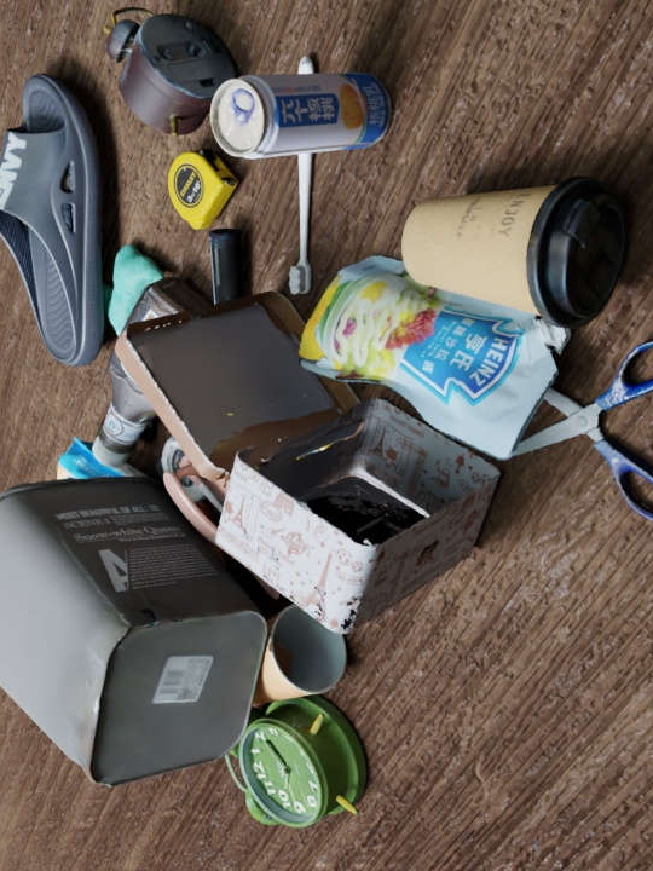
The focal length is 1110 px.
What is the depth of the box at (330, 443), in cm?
82.0
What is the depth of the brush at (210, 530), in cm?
94.4
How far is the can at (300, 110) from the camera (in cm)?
76.6
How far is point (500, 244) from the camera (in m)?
0.670
